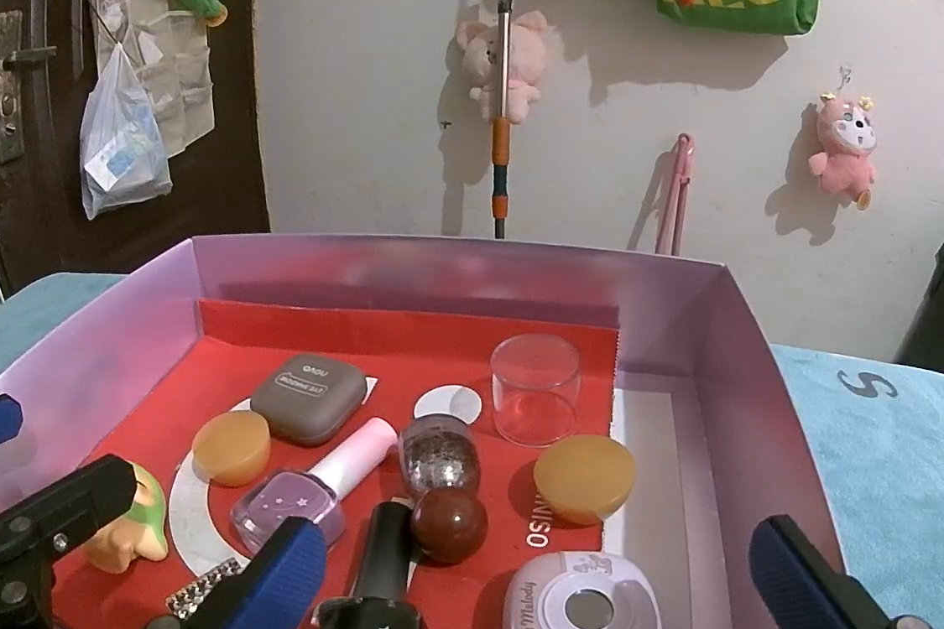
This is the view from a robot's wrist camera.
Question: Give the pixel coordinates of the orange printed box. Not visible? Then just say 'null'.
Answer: null

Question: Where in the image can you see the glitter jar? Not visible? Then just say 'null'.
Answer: [439, 453]

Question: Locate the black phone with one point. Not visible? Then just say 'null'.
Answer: null

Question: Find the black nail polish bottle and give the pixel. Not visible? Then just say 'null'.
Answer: [366, 621]

